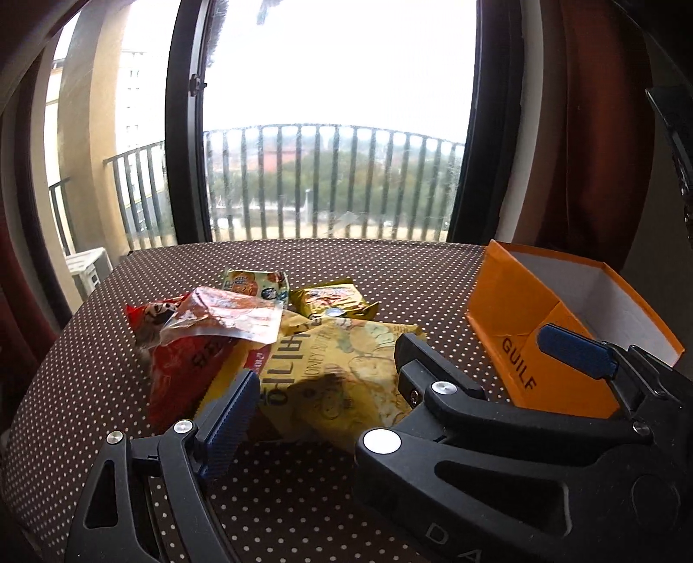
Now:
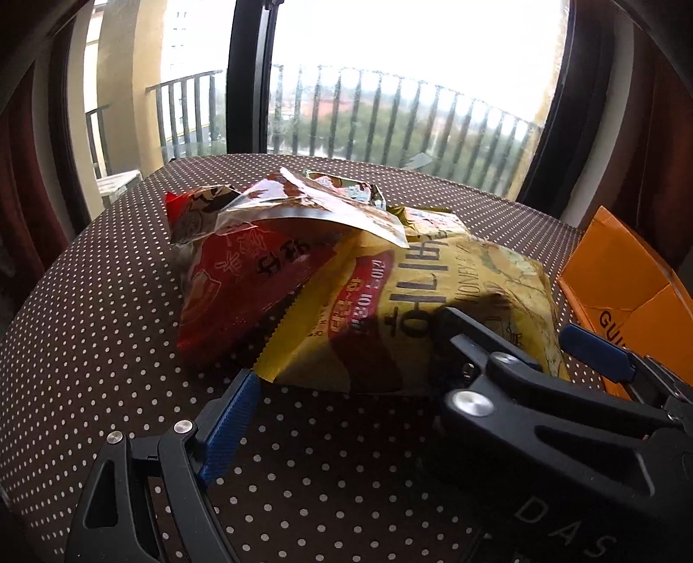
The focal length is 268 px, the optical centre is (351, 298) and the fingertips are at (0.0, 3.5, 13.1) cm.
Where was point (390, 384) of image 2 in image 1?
[274, 436]
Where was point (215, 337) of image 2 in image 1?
[173, 412]
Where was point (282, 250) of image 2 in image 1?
[205, 349]
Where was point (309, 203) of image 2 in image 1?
[210, 322]
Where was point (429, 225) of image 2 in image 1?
[323, 303]
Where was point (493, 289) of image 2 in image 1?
[330, 370]
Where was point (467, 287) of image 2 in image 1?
[310, 370]
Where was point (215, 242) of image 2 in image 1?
[162, 350]
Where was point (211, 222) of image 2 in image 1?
[158, 334]
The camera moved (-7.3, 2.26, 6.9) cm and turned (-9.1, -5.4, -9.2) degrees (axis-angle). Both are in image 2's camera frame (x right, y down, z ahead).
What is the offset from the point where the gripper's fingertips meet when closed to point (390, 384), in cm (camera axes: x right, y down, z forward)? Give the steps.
In image 1: (274, 436)
Lens distortion: too large to triangulate
Depth by eye ≈ 12.1 cm
Right of the camera = (x − centre x) × depth / focal length = (390 − 351) × 12.1 / 268 = 1.8 cm
Down from the camera = (y − centre y) × depth / focal length = (384 − 298) × 12.1 / 268 = 3.9 cm
From the fingertips = (right, down, depth) − fingertips = (1.8, 3.9, 12.1) − (0.0, 3.5, 13.1) = (1.8, 0.4, -1.0) cm
Between the fingers? yes
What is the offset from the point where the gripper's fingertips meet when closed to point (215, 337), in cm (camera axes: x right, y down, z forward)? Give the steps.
In image 1: (173, 412)
Lens distortion: too large to triangulate
Depth by eye ≈ 13.7 cm
Right of the camera ≈ -7.7 cm
Down from the camera ≈ 2.2 cm
From the fingertips = (right, down, depth) − fingertips = (-7.7, 2.2, 13.7) − (0.0, 3.5, 13.1) = (-7.7, -1.3, 0.6) cm
Between the fingers? no
